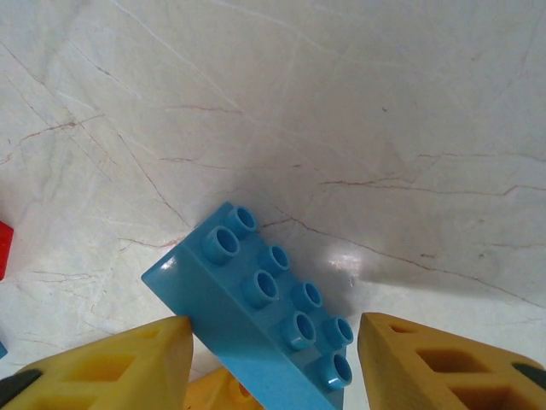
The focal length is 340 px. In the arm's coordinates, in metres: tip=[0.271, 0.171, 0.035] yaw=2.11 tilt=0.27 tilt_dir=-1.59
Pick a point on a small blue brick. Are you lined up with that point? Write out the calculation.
Small blue brick: at (262, 319)
Spot straight below the gripper: (274, 332)
Offset right in the picture ~ -0.002 m
Offset up in the picture ~ 0.006 m
Picture right, in the arm's axes = (cos(yaw), sin(yaw)) = (cos(2.11), sin(2.11)) = (-0.513, 0.858)
Picture up, in the arm's axes = (-sin(yaw), cos(yaw)) = (-0.858, -0.513)
Move = offset right * picture right + offset up * picture up = -0.002 * (-0.513, 0.858) + 0.006 * (-0.858, -0.513) = (-0.004, -0.005) m
New position = tip + move = (0.271, 0.171) + (-0.004, -0.005) = (0.267, 0.166) m
Distance to move = sqrt((-0.004)**2 + (-0.005)**2) = 0.006 m
Lined up (within 0.02 m)? 0.006 < 0.02, so yes
